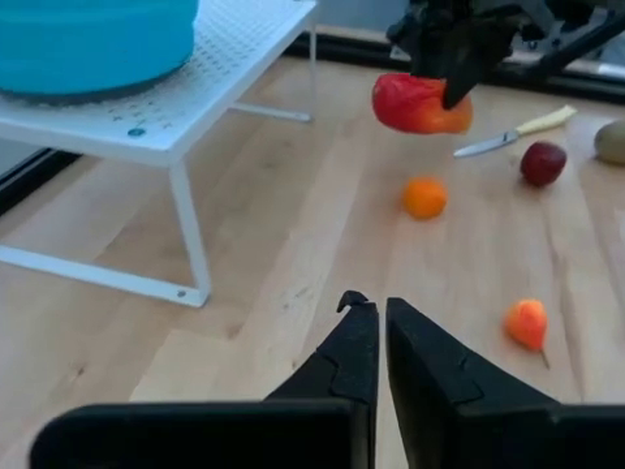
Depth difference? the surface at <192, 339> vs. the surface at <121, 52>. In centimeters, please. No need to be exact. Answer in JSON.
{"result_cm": 6}
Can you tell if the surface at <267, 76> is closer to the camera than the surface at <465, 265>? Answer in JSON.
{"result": false}
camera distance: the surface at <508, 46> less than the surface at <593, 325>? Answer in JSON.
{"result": false}
